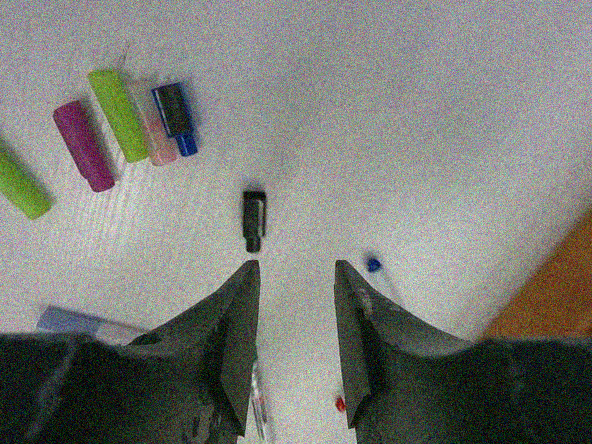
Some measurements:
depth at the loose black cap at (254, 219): 192 mm
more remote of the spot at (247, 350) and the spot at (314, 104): the spot at (314, 104)
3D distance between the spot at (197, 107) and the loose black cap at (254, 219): 62 mm
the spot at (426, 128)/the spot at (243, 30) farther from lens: the spot at (426, 128)
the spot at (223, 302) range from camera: 97 mm
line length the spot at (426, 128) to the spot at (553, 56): 78 mm
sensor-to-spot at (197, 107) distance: 174 mm
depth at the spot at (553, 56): 193 mm
